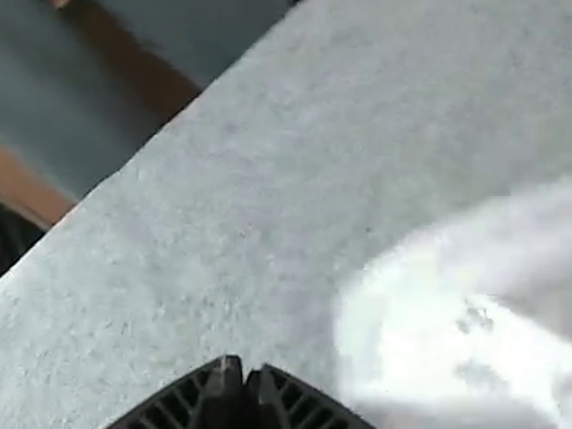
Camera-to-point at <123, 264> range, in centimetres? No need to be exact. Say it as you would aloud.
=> Fifty-one centimetres.
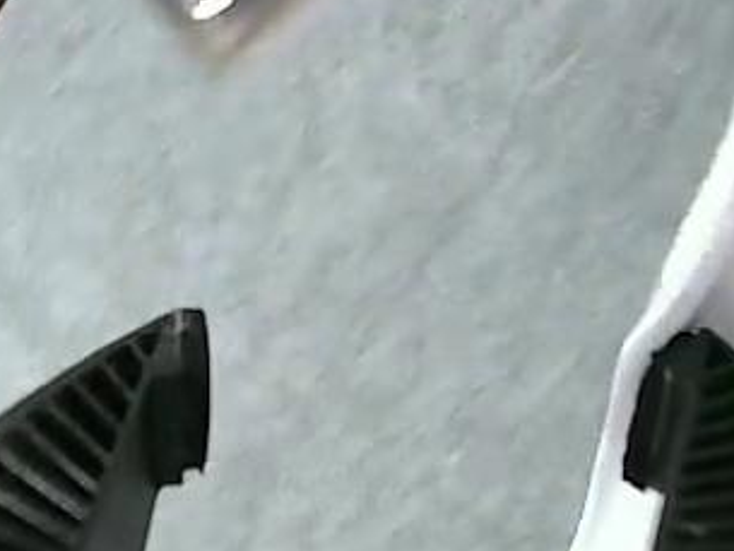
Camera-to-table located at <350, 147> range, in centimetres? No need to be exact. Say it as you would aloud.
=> Forty-one centimetres.
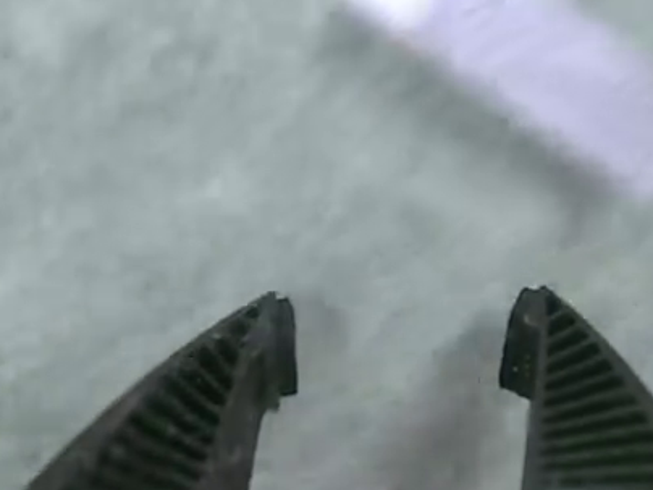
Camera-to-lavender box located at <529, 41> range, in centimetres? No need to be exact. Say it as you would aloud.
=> Twelve centimetres.
